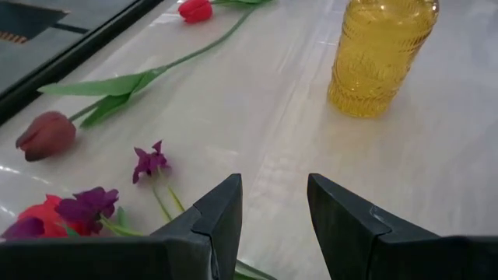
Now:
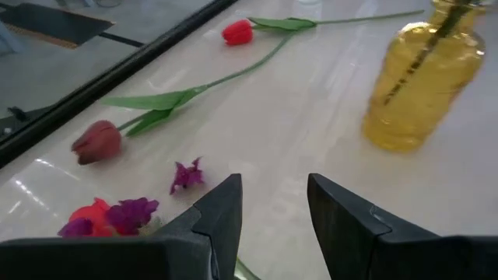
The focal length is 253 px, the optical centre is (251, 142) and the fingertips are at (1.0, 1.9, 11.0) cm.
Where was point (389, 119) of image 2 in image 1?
[353, 85]
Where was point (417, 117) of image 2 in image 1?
[380, 79]
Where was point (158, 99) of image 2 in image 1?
[112, 84]
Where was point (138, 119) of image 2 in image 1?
[93, 107]
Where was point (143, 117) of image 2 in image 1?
[98, 104]
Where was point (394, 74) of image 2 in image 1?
[354, 36]
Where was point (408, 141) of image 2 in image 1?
[373, 105]
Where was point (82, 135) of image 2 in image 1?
[27, 130]
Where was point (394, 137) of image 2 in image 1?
[360, 103]
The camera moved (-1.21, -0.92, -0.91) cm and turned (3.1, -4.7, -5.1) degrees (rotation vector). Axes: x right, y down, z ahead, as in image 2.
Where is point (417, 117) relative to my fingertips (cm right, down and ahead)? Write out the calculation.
Match in image 1: (380, 79)
Lens distortion: small
Without the rotation = (380, 79) rotated by (-3.1, 4.7, 5.1) degrees = (410, 104)
Shift in y = 104 - 117 = -13 px
Pixels from centre = 104 - 142 = -38 px
Depth = (focal length * move down - pixels from centre * move ahead) / shift = (253 * (-0.92) - (-38) * (-0.91)) / (-13) = (-232.76 - 34.58) / (-13) = -267.34 / (-13) = 20.6 cm
Right of the camera ~ 13.7 cm
Down from the camera ~ -2.1 cm
Offset = (right, down, depth) - fingertips = (13.7, -2.1, 20.6) - (1.0, 1.9, 11.0) = (12.7, -4.0, 9.6) cm
Would closing now pinch that exact spot? no
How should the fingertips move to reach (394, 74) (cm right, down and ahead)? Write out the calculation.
Match in image 1: (354, 36)
Lens distortion: small
Without the rotation = (354, 36) rotated by (-3.1, 4.7, 5.1) degrees = (385, 59)
Shift in y = 59 - 74 = -15 px
Pixels from centre = 59 - 142 = -83 px
Depth = (focal length * move down - pixels from centre * move ahead) / shift = (253 * (-0.92) - (-83) * (-0.91)) / (-15) = (-232.76 - 75.53) / (-15) = -308.29 / (-15) = 20.6 cm
Right of the camera ~ 11.9 cm
Down from the camera ~ -5.6 cm
Offset = (right, down, depth) - fingertips = (11.9, -5.6, 20.6) - (1.0, 1.9, 11.0) = (10.9, -7.5, 9.6) cm
Would closing now pinch that exact spot? no
